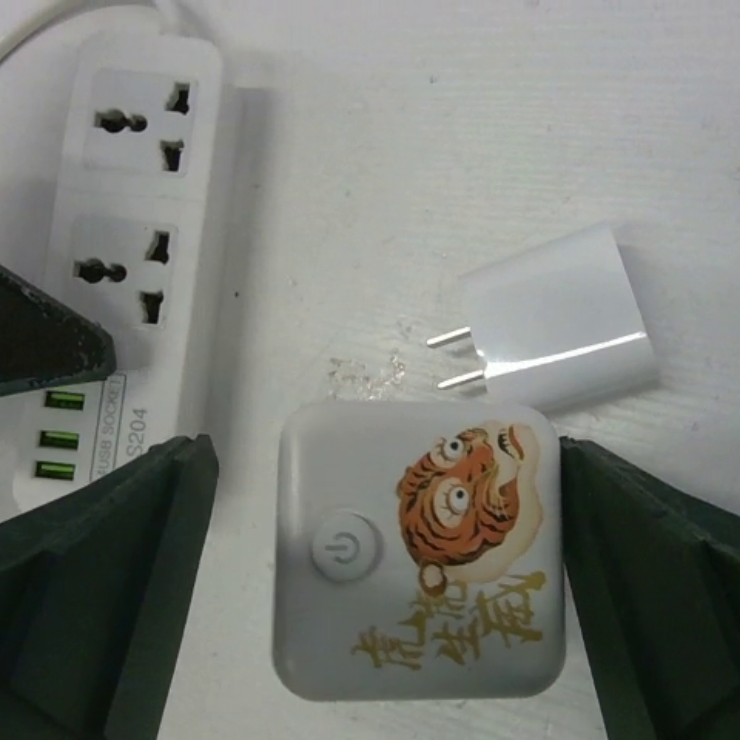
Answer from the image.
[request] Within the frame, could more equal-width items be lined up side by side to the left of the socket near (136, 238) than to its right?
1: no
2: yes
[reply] 1
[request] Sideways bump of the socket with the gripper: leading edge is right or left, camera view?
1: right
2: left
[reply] 2
